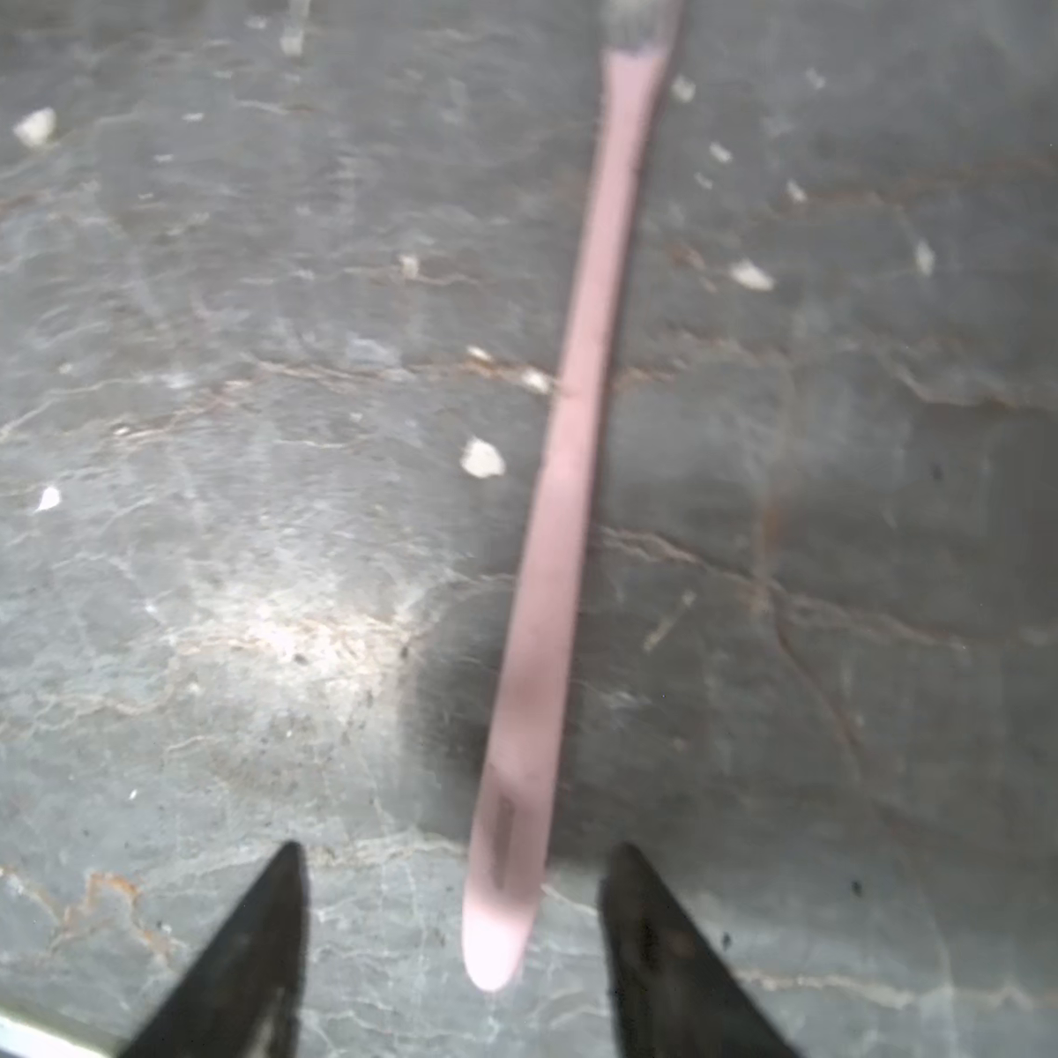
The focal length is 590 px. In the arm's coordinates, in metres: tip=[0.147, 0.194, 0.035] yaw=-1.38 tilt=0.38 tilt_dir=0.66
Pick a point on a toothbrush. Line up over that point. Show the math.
Toothbrush: at (524, 743)
Where the gripper would land: (494, 775)
Gap right in the image ≈ 0.006 m
Gap up in the image ≈ 0.007 m
Image right, in the arm's axes = (cos(yaw), sin(yaw)) = (cos(-1.38), sin(-1.38)) = (0.190, -0.982)
Image up, in the arm's axes = (-sin(yaw), cos(yaw)) = (0.982, 0.190)
Move = gap right · image right + gap up · image up = 0.006 · (0.190, -0.982) + 0.007 · (0.982, 0.190) = (0.008, -0.005) m
Goal = tip + move = (0.147, 0.194) + (0.008, -0.005) = (0.155, 0.189) m
Length of the move = √(0.008² + (-0.005)²) = 0.009 m
Lined up already (within 0.02 m)? 0.009 < 0.02, so yes
